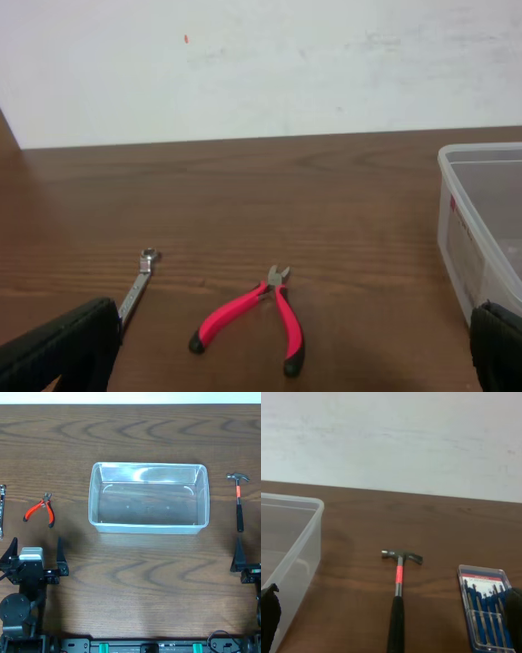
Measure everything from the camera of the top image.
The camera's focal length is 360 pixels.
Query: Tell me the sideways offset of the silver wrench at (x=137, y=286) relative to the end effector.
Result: Around 14.6 cm to the left.
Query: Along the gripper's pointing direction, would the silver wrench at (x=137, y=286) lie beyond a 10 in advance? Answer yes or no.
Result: No.
